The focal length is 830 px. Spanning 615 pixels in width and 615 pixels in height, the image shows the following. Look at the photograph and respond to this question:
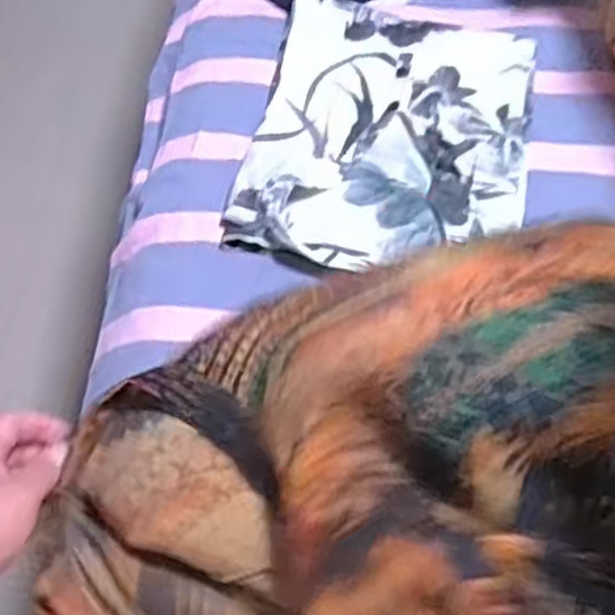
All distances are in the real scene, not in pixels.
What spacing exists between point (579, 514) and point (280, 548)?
0.15 meters

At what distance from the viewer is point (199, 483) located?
1.481 feet

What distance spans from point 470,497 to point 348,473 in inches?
2.38

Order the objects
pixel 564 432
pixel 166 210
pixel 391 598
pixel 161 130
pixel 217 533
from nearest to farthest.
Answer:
pixel 391 598 → pixel 564 432 → pixel 217 533 → pixel 166 210 → pixel 161 130

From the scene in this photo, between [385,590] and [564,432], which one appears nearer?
[385,590]

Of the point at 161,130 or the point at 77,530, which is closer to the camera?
the point at 77,530

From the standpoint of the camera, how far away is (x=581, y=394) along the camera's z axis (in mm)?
402

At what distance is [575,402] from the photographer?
1.318 ft

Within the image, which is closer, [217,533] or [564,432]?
[564,432]

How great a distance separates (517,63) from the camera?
0.78 m

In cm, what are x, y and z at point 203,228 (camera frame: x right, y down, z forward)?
(-9.1, -6.9, 71.2)

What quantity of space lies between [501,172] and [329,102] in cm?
16.9

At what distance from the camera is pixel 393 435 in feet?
1.39

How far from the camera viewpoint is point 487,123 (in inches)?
29.42

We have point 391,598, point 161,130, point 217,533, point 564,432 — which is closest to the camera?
point 391,598

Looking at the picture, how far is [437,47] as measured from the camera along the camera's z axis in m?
0.78

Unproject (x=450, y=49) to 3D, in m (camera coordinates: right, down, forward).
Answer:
(0.137, -0.247, 0.785)

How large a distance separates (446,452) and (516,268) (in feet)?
0.36

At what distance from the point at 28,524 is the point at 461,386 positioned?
23.5 cm

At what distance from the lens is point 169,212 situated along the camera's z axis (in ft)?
2.40

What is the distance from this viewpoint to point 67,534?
0.47 m

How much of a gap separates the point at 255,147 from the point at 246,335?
1.054ft

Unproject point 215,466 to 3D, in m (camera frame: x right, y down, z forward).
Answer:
(-0.051, 0.087, 0.455)
